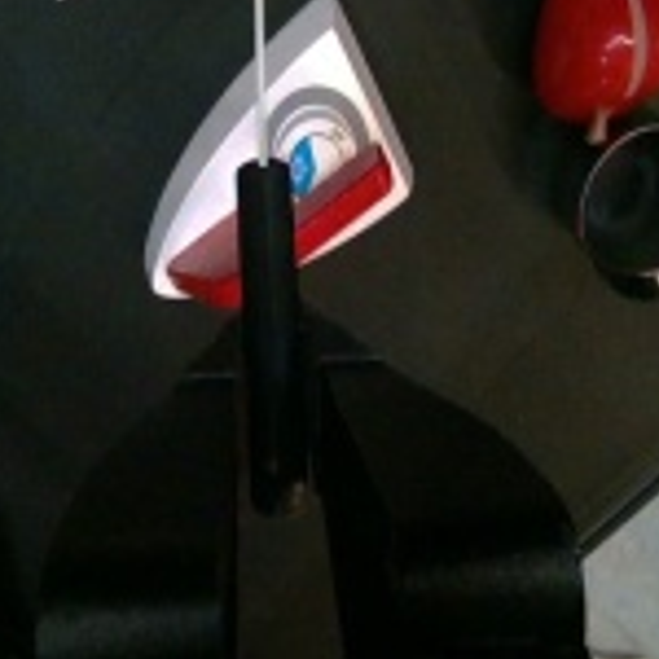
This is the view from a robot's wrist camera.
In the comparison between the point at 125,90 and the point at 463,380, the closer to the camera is the point at 125,90.
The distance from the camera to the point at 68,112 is 29.1 cm.
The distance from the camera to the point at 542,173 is 32.8 cm.
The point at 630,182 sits 33.8 cm from the camera.
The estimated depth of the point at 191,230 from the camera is 29.4 cm.
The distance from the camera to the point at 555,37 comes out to 27.5 cm.
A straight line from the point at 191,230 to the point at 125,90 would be 5.5 cm long.
